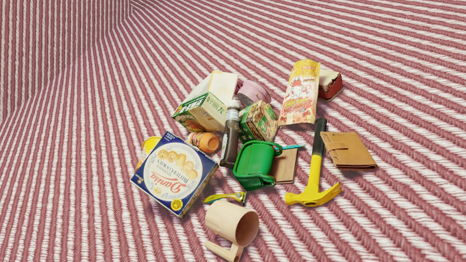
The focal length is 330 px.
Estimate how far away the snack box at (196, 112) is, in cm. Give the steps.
Opposite edges: (172, 115), (226, 114)
Actual size parallel to the image plane ≈ 17.8 cm
Size in pixels = √((226 - 172)² + (115 - 114)²) = 54 px
Distance = focal length · actual size / size in pixels = 330 · 17.8 / 54 = 108.8 cm
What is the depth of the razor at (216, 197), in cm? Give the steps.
Opposite edges: (203, 200), (245, 202)
Actual size parallel to the image plane ≈ 11.1 cm
Size in pixels = √((245 - 203)² + (202 - 200)²) = 42 px
Distance = focal length · actual size / size in pixels = 330 · 11.1 / 42 = 87.2 cm
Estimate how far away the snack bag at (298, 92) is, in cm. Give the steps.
Opposite edges: (303, 59), (297, 124)
Actual size parallel to the image plane ≈ 20.0 cm
Size in pixels = √((303 - 297)² + (124 - 59)²) = 65 px
Distance = focal length · actual size / size in pixels = 330 · 20.0 / 65 = 101.5 cm
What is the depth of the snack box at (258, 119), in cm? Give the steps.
Opposite edges: (261, 100), (261, 140)
Actual size parallel to the image plane ≈ 12.7 cm
Size in pixels = 140 - 100 = 40 px
Distance = focal length · actual size / size in pixels = 330 · 12.7 / 40 = 104.8 cm
